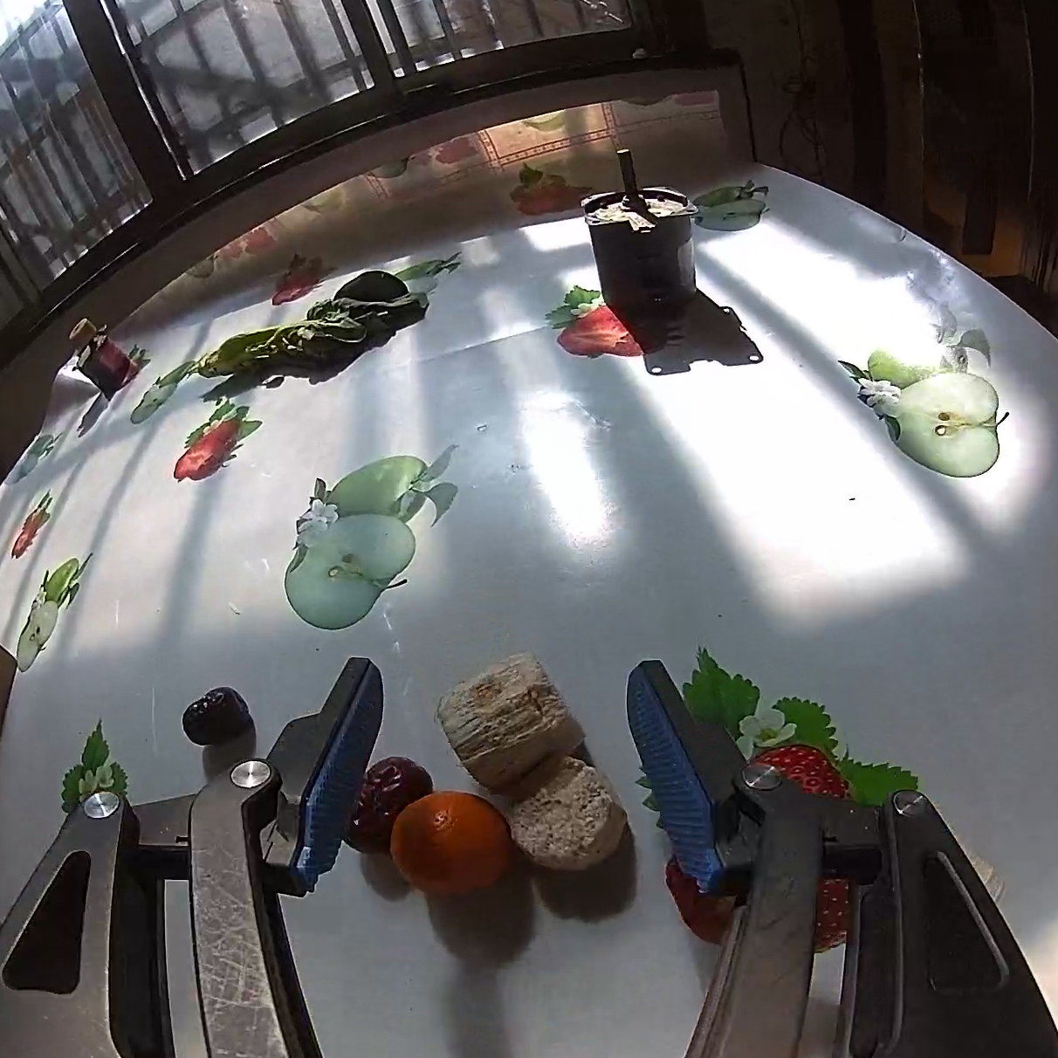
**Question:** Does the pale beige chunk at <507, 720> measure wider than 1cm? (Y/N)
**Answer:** Y

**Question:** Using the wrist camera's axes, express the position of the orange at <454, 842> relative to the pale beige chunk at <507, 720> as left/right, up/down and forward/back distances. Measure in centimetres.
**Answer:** left: 1.2, down: 2.7, back: 1.2

